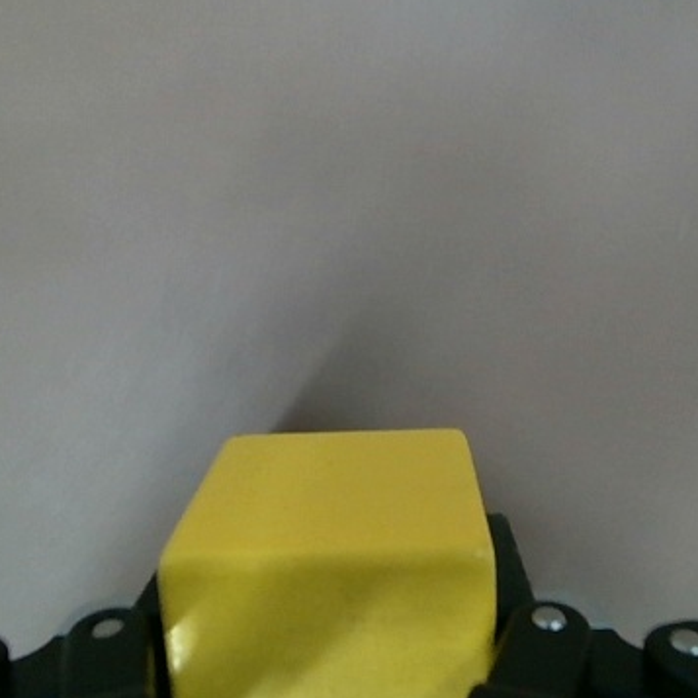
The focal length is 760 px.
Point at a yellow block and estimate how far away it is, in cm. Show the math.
Location: (329, 603)
Edges: (159, 585), (493, 585)
Apparent span = 493 − 159 = 334 px
True span ≈ 5.0 cm
Depth = focal length × true span / apparent span = 760 × 5.0 / 334 = 11.4 cm
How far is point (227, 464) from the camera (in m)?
0.145
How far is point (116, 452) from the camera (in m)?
0.432
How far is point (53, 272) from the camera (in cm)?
40.0
